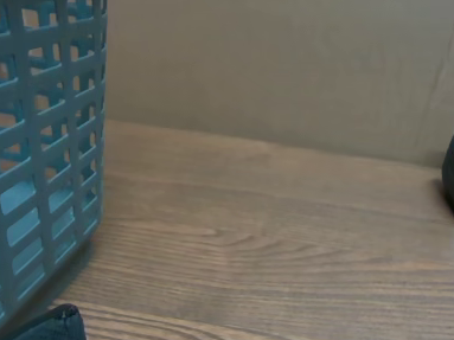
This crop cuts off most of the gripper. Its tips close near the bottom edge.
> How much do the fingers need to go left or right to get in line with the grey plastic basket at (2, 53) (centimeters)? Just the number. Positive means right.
-13.3
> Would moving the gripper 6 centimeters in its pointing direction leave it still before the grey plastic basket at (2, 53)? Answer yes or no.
Yes
